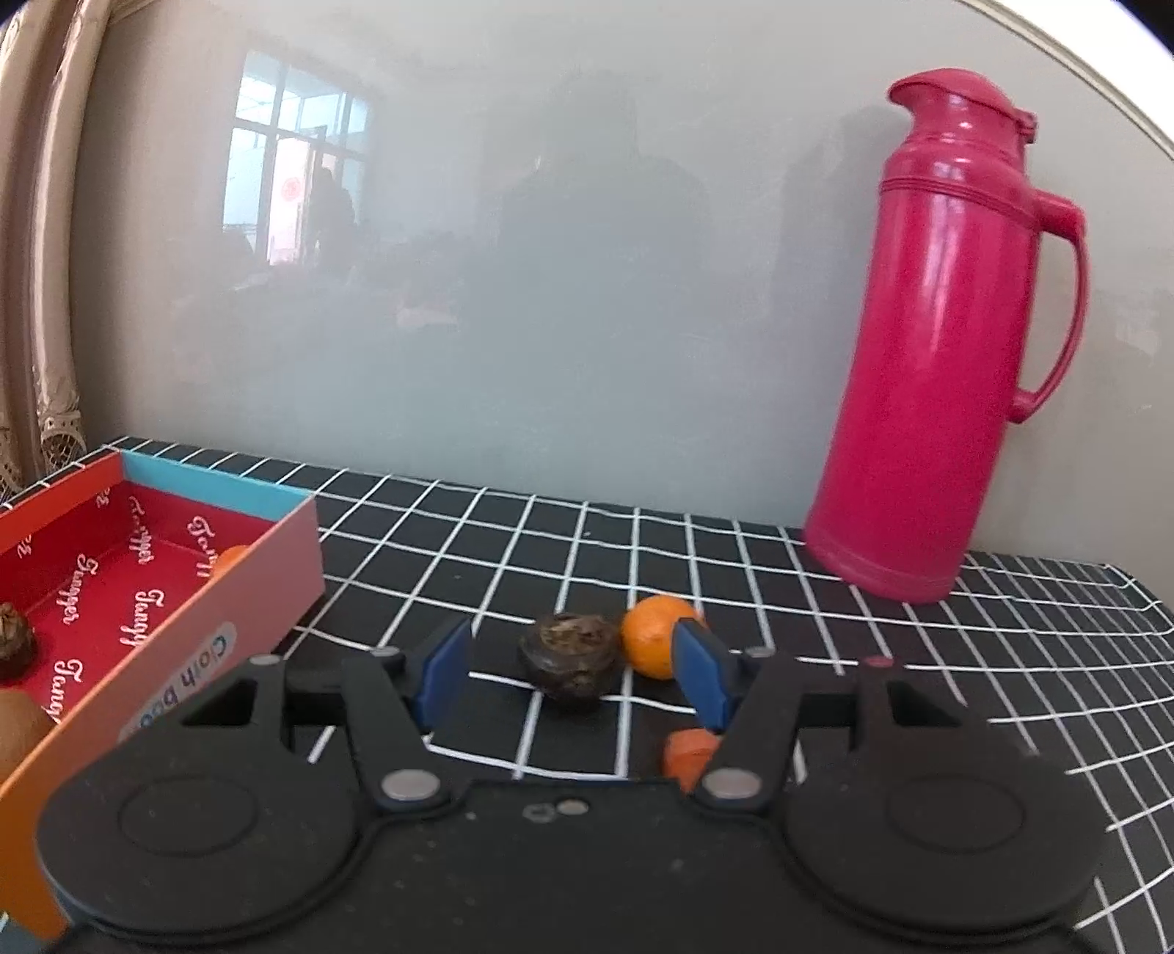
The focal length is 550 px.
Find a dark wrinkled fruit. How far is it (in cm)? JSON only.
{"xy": [569, 654], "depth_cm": 22.0}
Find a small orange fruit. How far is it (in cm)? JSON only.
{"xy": [646, 630], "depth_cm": 23.1}
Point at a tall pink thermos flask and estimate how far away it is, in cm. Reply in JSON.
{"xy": [931, 398], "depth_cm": 28.7}
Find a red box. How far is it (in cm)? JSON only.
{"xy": [108, 558], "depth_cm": 24.4}
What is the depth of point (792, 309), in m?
0.372
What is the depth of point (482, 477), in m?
0.445
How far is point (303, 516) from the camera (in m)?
0.236
